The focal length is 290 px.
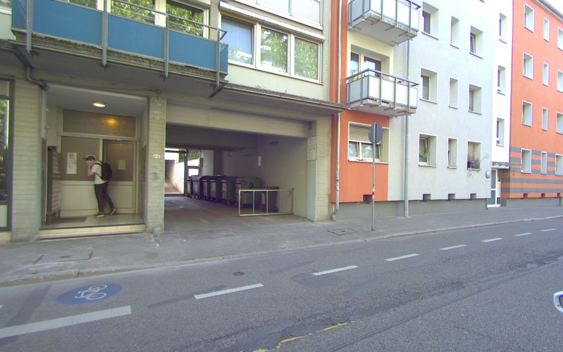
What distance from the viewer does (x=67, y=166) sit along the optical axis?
8623mm

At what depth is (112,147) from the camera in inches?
369

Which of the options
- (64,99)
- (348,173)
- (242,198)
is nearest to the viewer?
(64,99)

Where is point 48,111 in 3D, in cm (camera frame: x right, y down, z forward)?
(-651, -172, 825)

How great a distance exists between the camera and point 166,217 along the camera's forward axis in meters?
9.44

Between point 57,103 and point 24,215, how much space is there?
3725mm

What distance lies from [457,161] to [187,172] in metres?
16.9

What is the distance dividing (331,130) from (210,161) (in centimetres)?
1121

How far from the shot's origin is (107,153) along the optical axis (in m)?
9.36

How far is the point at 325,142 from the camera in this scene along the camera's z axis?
10266 mm

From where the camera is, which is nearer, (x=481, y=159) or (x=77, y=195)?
(x=77, y=195)

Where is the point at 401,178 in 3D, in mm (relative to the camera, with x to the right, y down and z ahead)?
(4939, 120, 12026)

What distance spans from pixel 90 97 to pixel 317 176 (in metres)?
6.96

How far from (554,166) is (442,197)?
525 inches

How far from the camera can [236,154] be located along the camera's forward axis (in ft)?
55.0

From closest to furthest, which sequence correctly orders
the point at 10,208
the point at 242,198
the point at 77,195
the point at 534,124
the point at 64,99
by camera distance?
the point at 10,208, the point at 64,99, the point at 77,195, the point at 242,198, the point at 534,124

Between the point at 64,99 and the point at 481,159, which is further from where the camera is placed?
the point at 481,159

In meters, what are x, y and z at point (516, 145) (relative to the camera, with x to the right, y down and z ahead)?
(13.87, -1.71, 17.22)

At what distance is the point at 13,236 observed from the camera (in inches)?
242

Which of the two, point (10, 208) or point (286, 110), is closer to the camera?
point (10, 208)

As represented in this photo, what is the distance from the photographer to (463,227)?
9.88 m

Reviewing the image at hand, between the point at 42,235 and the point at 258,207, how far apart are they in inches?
304

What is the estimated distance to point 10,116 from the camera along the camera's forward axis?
20.0 feet
